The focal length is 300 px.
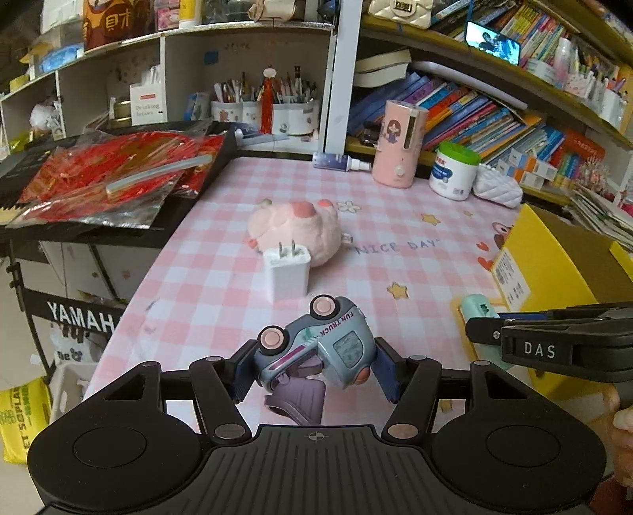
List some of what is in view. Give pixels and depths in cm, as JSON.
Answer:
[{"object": "tilted toy truck", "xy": [316, 344], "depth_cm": 12.4}, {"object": "pink checked worktop", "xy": [222, 277], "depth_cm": 32.7}]

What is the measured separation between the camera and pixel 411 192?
552 millimetres

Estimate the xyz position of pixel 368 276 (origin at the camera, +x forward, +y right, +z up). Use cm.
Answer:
(35.3, 6.1, -0.4)

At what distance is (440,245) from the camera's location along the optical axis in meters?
0.422

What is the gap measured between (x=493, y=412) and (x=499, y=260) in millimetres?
378

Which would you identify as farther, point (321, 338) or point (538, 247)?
point (538, 247)

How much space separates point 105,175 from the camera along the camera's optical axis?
39.6 cm

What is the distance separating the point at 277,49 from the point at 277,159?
1.322 feet

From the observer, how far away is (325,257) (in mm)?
320

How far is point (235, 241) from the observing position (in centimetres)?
37.7

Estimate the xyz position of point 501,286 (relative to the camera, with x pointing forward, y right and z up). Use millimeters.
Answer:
(355, 254, -18)

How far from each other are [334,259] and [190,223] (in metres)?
0.218

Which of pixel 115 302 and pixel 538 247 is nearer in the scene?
pixel 538 247

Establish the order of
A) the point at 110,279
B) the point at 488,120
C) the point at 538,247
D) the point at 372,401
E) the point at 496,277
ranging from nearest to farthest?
the point at 372,401 < the point at 538,247 < the point at 496,277 < the point at 488,120 < the point at 110,279

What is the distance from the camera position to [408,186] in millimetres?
561

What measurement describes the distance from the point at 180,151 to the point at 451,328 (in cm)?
50.1

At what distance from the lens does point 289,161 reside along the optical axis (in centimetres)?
60.3

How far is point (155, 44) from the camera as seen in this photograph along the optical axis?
0.620 meters
